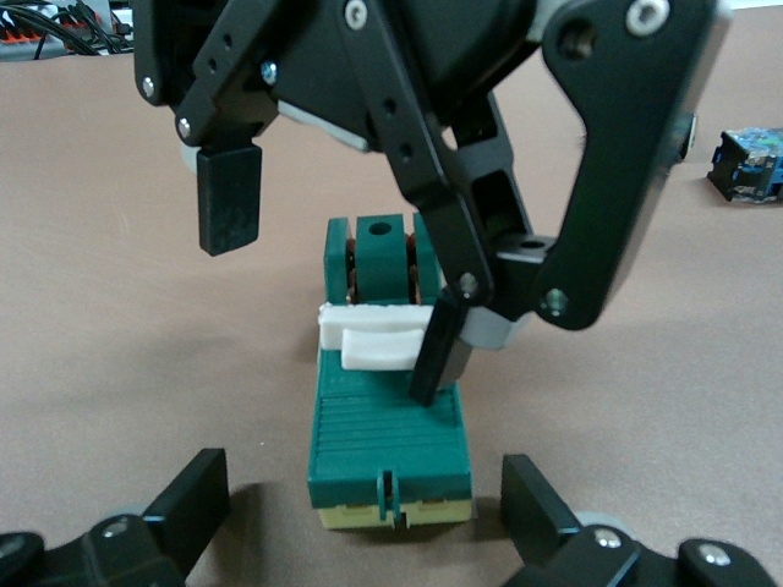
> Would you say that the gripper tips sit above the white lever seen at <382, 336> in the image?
No
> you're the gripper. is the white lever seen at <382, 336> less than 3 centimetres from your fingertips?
No
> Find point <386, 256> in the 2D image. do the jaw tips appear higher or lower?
Lower
